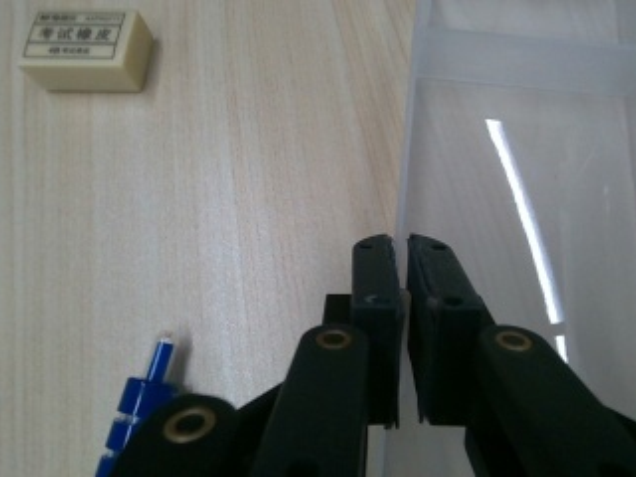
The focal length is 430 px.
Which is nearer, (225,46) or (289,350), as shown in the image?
(289,350)

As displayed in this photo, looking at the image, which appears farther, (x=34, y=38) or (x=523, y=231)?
(x=34, y=38)

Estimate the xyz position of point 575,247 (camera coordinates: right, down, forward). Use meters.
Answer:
(0.072, 0.002, 0.114)

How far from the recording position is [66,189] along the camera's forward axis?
13.4 centimetres

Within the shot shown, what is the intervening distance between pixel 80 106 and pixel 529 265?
0.145m

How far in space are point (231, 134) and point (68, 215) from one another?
0.172 feet

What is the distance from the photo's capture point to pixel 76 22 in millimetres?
138

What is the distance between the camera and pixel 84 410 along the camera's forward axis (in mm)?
113

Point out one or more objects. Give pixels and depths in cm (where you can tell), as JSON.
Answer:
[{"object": "box", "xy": [553, 199], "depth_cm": 11.9}, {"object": "blue pen", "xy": [138, 408]}, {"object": "cream eraser", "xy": [88, 48], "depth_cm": 13.5}]

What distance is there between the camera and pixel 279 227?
0.124 meters

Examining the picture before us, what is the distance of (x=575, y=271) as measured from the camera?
11.2 centimetres

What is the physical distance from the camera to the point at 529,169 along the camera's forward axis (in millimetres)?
123

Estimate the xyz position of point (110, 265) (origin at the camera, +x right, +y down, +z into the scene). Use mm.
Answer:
(-57, 7, 125)

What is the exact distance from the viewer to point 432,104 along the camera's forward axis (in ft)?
0.435

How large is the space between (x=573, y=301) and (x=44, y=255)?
0.146 metres

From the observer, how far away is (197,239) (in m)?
0.125

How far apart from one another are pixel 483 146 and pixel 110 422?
0.126m
